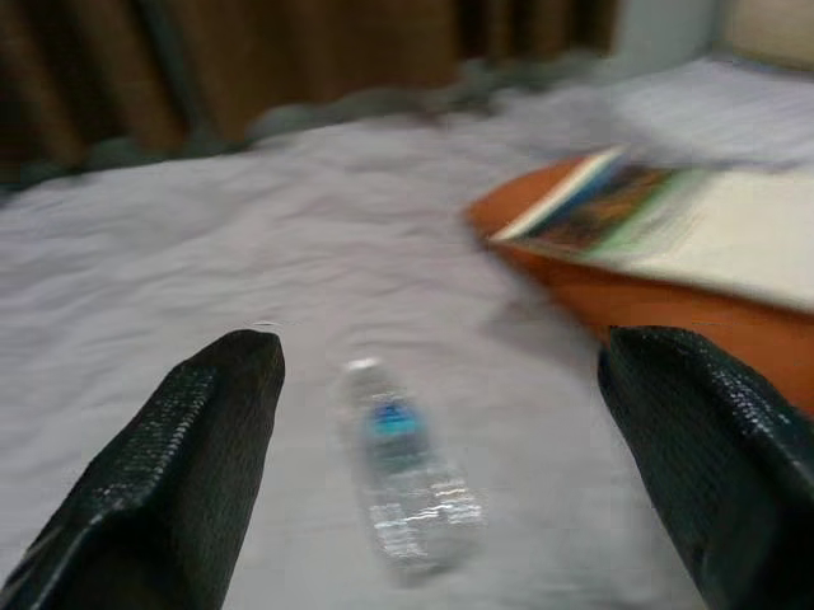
What's the grasp width for the bottle, in inches? Leave out the unit.
3.1
Depth of the bottle from the viewer, in inches? Leave out the unit.
16.3
